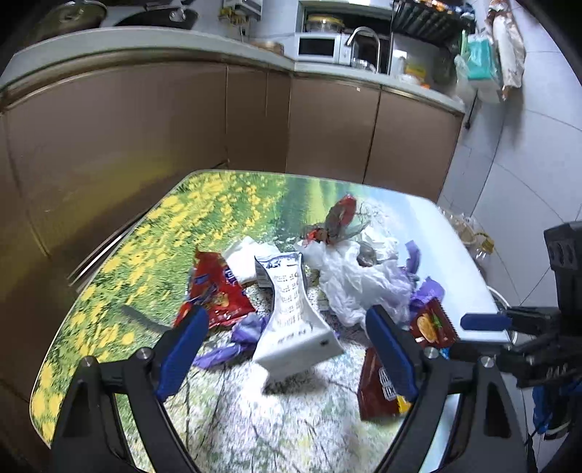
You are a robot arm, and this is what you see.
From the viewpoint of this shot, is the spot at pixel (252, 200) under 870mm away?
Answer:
yes
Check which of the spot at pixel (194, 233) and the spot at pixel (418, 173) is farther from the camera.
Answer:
the spot at pixel (418, 173)
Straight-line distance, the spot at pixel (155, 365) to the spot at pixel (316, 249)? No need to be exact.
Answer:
185mm or so.
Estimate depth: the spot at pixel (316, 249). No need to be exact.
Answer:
I'd say 227mm.
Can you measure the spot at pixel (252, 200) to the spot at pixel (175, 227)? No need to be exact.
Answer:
Approximately 142mm.
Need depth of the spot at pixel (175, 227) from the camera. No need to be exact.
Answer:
Somewhere near 314mm.
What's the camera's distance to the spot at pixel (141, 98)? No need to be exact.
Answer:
Looks like 276mm.
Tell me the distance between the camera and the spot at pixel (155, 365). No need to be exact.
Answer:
Roughly 65mm from the viewpoint.
